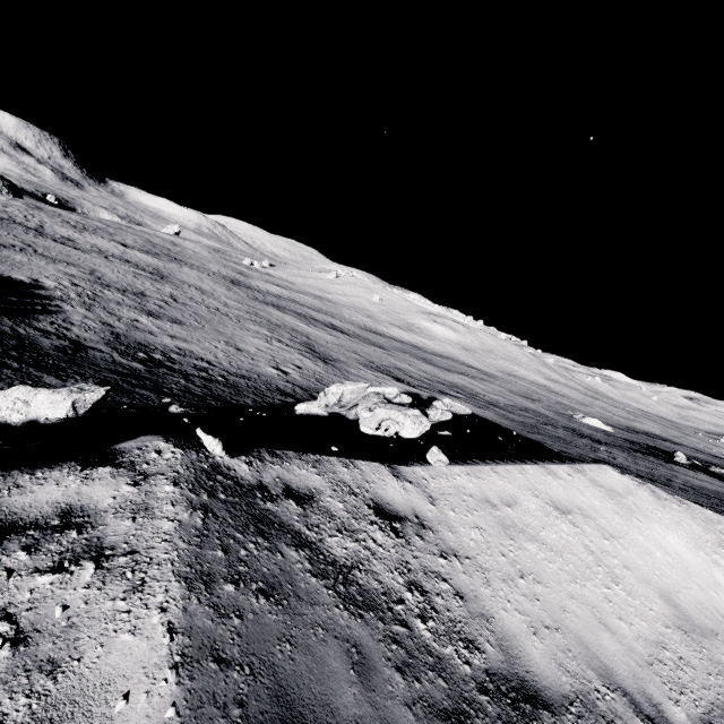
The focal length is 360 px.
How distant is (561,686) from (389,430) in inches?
176

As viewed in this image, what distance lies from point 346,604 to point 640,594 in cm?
550

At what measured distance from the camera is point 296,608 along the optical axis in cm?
318

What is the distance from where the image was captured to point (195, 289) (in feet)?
159

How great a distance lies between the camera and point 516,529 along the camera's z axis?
6062 millimetres

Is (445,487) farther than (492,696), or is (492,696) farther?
(445,487)

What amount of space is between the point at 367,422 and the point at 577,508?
4561 millimetres

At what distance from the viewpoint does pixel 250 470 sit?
456 centimetres

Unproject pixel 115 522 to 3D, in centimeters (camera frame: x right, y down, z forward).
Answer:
(-220, 143, 323)

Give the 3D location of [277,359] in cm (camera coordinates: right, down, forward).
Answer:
(-713, -24, 3062)

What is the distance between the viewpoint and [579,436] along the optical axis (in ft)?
138

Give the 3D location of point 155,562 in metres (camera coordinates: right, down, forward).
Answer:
(-1.65, 1.60, 2.89)

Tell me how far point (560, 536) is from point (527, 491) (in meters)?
0.93

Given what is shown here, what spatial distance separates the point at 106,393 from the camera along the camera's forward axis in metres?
5.00

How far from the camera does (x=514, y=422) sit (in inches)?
1489

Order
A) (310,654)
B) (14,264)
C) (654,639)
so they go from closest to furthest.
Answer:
1. (310,654)
2. (654,639)
3. (14,264)

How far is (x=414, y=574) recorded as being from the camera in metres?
4.37

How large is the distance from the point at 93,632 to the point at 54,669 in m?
0.23

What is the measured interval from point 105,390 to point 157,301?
1364 inches

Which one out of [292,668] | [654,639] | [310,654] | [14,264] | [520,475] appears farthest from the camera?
[14,264]

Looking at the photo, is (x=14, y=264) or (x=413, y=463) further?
(x=14, y=264)

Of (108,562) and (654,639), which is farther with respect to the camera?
(654,639)

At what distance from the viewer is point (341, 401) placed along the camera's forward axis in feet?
29.8
